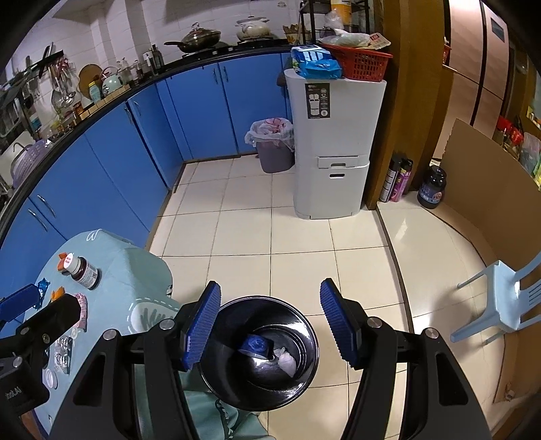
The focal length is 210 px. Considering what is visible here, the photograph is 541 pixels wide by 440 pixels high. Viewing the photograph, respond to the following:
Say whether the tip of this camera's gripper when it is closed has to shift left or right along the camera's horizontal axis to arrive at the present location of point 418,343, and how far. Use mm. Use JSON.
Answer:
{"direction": "right", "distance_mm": 60}

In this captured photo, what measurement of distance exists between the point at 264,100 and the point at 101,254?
124.0 centimetres

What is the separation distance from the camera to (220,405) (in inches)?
12.30

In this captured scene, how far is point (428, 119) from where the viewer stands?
0.657 metres

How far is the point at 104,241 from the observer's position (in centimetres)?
32.3

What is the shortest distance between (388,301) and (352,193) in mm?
524

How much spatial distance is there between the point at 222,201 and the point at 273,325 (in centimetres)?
87.8

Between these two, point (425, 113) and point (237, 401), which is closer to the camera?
point (237, 401)

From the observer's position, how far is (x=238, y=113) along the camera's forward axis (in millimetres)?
1211

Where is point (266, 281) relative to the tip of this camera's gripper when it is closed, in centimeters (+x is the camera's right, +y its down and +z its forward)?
(-1.5, 18.6, 75.9)

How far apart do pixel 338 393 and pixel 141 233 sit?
3.971ft

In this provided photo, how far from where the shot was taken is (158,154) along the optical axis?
3.723 feet

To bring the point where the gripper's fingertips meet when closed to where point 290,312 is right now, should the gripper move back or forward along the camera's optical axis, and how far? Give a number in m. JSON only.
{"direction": "forward", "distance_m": 0.236}

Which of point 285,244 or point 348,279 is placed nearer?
point 348,279

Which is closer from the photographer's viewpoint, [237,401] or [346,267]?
[237,401]

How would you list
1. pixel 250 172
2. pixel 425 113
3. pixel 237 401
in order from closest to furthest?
pixel 237 401
pixel 425 113
pixel 250 172

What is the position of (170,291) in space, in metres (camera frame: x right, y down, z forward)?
(-0.236, 0.146, 0.436)

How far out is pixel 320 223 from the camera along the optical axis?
104.3 cm

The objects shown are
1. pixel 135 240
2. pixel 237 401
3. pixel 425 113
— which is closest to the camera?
pixel 237 401

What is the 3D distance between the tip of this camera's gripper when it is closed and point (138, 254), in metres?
0.325

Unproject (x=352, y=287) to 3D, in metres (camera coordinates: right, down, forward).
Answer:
(0.352, 0.247, 0.816)

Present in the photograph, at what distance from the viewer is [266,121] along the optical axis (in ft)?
3.997

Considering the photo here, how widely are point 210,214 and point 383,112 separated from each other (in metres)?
1.032

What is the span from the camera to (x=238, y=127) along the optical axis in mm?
1291

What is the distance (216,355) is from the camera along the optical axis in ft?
1.286

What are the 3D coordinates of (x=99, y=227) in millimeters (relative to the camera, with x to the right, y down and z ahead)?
(-744, -10, 681)

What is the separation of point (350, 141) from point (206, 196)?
3.021 feet
